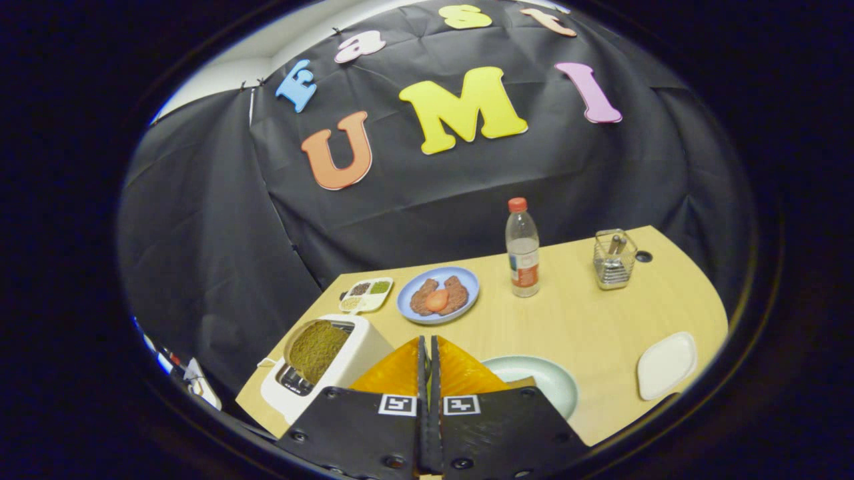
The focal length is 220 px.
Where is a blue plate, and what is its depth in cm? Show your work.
Position in the image: (440, 274)
Edges: (398, 309), (478, 282)
Span in pixels = √((478 - 398)² + (309 - 282)²) = 84 px
Physical span ≈ 20.8 cm
Depth = focal length × physical span / span in pixels = 220 × 20.8 / 84 = 54.5 cm
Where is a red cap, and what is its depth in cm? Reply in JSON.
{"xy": [517, 204], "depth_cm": 35.8}
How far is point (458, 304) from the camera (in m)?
0.46
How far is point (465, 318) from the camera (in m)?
0.44
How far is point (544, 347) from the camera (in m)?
0.29
